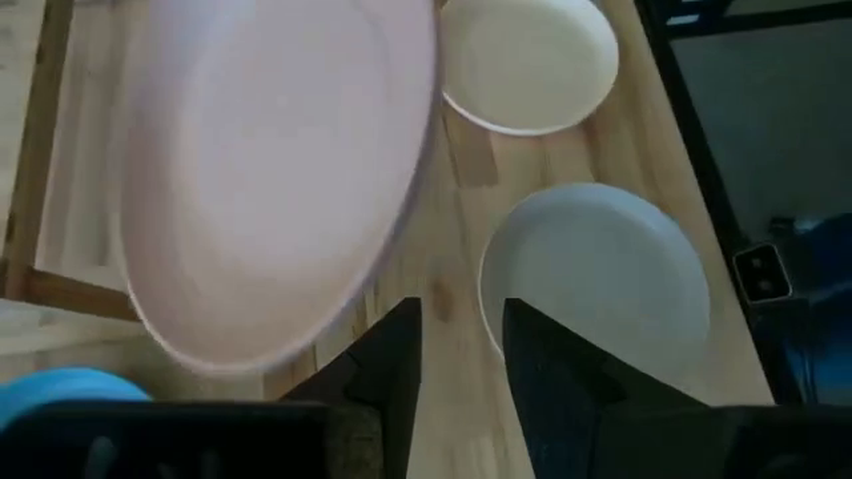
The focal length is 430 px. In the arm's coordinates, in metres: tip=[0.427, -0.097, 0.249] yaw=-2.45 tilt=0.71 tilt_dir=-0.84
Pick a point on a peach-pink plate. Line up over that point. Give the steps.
Peach-pink plate: pixel (282, 93)
Where the gripper would land: (452, 377)
Offset right in the image: about -0.077 m
Offset up in the image: about 0.108 m
Image right, in the arm's axes = (cos(yaw), sin(yaw)) = (cos(-2.45), sin(-2.45)) = (-0.770, -0.638)
Image up, in the arm's axes = (-sin(yaw), cos(yaw)) = (0.638, -0.770)
Move = offset right * image right + offset up * image up = -0.077 * (-0.770, -0.638) + 0.108 * (0.638, -0.770) = (0.128, -0.034) m
New position = tip + move = (0.427, -0.097) + (0.128, -0.034) = (0.555, -0.131) m
Distance to move = sqrt(0.128^2 + (-0.034)^2) = 0.132 m
Already lined up (within 0.02 m)? 0.132 >= 0.02, so no
